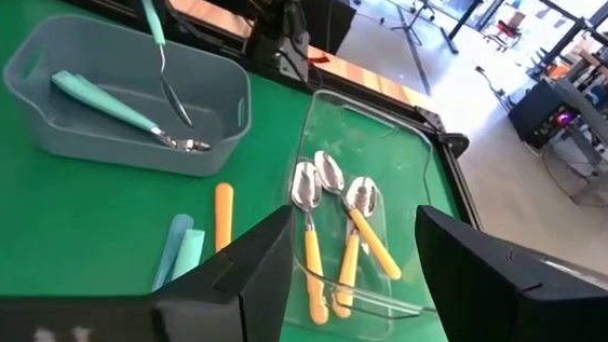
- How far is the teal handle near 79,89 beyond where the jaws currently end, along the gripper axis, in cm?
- ~27.3 centimetres
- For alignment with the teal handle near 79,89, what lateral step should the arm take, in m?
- left: 0.274 metres
